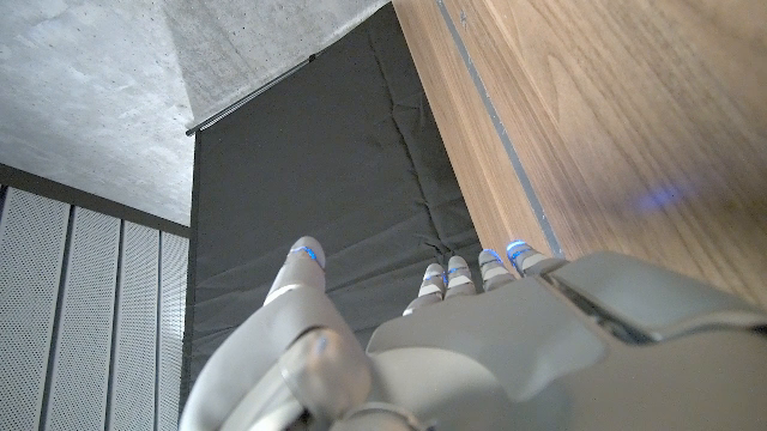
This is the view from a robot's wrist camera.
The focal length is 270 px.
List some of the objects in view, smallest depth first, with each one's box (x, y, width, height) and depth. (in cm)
wooden panel: [394, 0, 373, 304], 12.1 cm
wooden panel: [395, 1, 154, 249], 33.9 cm
black fabric curtain: [182, 5, 299, 392], 76.6 cm
white perforated panel: [46, 208, 74, 222], 109.3 cm
white perforated panel: [109, 221, 50, 209], 124.2 cm
white perforated panel: [158, 232, 30, 199], 161.5 cm

